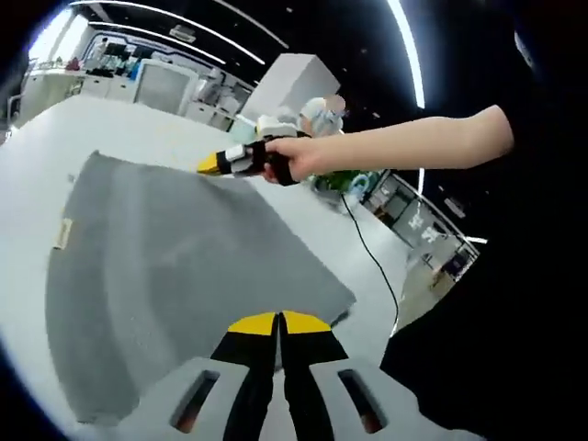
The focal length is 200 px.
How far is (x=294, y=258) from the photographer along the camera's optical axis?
307mm

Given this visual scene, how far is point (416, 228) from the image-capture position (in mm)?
5363

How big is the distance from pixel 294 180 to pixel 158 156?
296mm

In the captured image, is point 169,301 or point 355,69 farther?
point 355,69

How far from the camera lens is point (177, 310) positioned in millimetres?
135

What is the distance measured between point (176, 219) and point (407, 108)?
3892mm

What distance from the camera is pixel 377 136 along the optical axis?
23.7 cm

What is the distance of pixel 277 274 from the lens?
0.814 ft

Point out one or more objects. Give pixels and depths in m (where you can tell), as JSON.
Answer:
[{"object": "white table", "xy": [37, 129]}, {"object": "big grey towel", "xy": [175, 276], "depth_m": 0.160}, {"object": "black cable", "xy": [378, 265]}, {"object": "small tan tag", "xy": [62, 232]}]

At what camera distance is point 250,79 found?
189.79 inches

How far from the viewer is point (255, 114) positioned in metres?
3.23

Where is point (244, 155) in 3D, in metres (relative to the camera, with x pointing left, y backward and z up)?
(0.068, -0.303, 0.112)

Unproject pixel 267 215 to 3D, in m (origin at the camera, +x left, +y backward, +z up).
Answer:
(0.036, -0.390, 0.017)

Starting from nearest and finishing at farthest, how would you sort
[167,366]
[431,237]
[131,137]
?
[167,366] → [131,137] → [431,237]

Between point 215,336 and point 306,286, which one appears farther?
point 306,286

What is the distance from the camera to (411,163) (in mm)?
227

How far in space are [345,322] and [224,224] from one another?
22.6 cm

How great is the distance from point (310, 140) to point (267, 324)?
27.2cm
